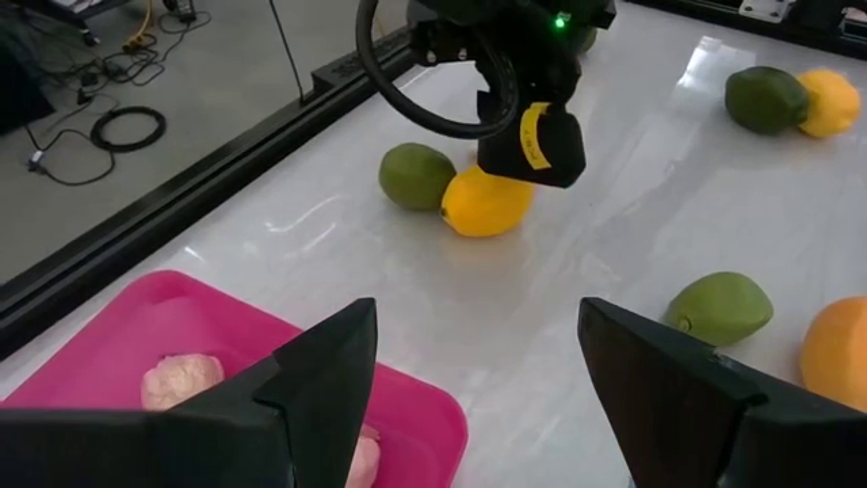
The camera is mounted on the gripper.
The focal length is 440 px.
Q1. Which side of the dark green oval toy fruit at (766, 94) is its far side from the gripper, left or right, as the camera sees it?
A1. right

Q2. Would the dark green oval toy fruit at (766, 94) have a bigger row number than the yellow fruit at (485, 198) in an image array where row 0 is the top?
A2. no

Q3. Which sideways direction, left or right, would not bring the gripper nearer to the dark green oval toy fruit at (766, 94) as the camera sees it?
A3. left

Q4. If the gripper ignored the item closer to the image's bottom edge, which of the dark green oval toy fruit at (766, 94) or the yellow fruit at (485, 198) would it pick?
A4. the dark green oval toy fruit

